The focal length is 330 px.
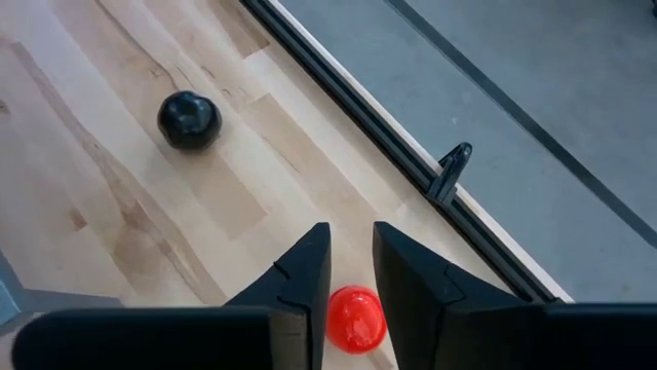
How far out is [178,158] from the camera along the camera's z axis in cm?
33.8

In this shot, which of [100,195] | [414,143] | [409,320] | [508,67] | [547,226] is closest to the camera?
[409,320]

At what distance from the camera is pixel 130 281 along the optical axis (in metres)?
0.293

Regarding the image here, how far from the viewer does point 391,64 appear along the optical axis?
1531mm

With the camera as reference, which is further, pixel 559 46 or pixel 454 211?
pixel 559 46

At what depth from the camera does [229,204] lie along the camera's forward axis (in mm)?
329

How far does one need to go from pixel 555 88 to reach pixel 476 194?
2.561 feet

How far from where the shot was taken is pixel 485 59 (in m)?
1.635

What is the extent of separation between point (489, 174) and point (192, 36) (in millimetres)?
1329

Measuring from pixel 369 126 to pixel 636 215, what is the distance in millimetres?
1718

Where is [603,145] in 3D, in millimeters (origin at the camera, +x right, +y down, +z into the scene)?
(1303, -176, 1560)

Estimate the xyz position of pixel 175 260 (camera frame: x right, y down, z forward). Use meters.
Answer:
(-0.138, 0.071, 0.304)

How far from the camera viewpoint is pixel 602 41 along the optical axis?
1798 millimetres

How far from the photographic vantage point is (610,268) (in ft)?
4.407

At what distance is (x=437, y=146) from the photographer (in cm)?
141.6

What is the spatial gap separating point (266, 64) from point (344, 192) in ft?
0.588

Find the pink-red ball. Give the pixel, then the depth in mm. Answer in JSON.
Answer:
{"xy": [355, 319], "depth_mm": 270}

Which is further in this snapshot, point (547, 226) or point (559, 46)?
point (559, 46)
